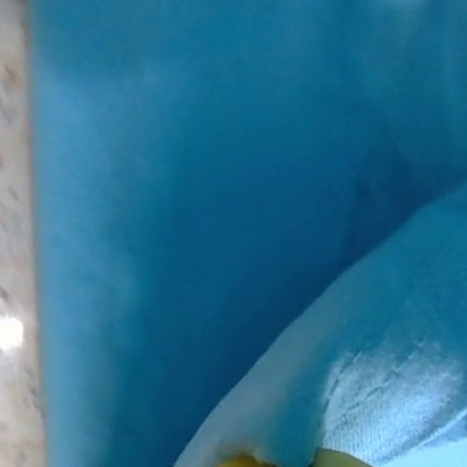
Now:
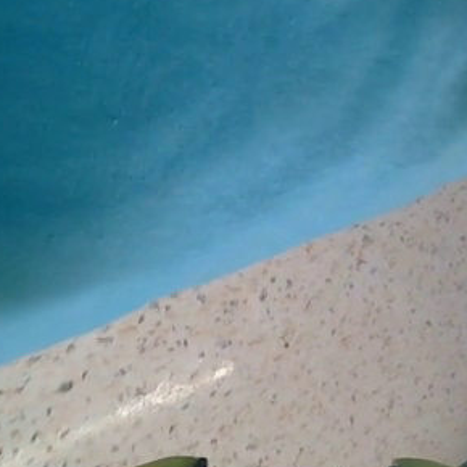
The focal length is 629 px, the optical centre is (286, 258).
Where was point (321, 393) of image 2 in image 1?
out of view
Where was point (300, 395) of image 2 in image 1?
out of view
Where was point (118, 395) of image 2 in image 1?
out of view
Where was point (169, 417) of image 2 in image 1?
out of view
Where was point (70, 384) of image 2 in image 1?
out of view
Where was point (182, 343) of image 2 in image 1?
out of view
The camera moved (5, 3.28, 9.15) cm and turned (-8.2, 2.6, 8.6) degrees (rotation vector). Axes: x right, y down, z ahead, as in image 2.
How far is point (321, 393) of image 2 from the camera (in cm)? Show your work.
In image 1: out of view, so can't triangulate
Depth by eye ≈ 24.1 cm
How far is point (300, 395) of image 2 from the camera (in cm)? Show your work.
In image 1: out of view, so can't triangulate
Depth by eye ≈ 23.3 cm
